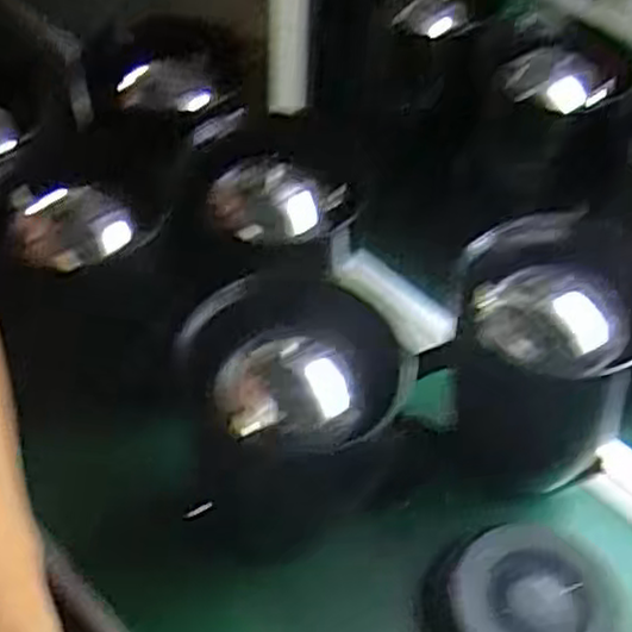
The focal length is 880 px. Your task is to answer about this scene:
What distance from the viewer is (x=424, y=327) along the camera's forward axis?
0.752m

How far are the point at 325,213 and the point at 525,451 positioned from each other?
0.217 meters

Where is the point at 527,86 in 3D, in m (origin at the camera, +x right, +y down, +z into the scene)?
(0.176, -0.190, 0.738)

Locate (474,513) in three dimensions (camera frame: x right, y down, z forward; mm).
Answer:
(113, 141, 620)

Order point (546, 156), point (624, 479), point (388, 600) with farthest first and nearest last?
point (546, 156) > point (624, 479) > point (388, 600)

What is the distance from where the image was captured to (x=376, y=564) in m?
0.599

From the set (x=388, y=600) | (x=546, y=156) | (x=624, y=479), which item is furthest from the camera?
(x=546, y=156)

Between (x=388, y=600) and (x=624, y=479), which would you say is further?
(x=624, y=479)

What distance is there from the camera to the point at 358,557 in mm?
602

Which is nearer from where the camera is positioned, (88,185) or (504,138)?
(88,185)

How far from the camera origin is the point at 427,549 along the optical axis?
606mm

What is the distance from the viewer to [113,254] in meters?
0.592

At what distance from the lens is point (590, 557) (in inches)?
23.71

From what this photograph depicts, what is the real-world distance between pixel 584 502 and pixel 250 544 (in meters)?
0.246

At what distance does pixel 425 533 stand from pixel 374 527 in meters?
0.036

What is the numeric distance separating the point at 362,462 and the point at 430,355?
0.094 metres

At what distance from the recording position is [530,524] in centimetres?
61.0

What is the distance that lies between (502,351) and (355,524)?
163 millimetres

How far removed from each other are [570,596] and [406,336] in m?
0.260

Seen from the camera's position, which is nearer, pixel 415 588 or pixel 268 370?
pixel 268 370

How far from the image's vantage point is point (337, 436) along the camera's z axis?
0.511 metres

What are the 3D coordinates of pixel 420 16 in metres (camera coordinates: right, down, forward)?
(0.091, -0.260, 0.776)

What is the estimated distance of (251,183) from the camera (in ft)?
2.024
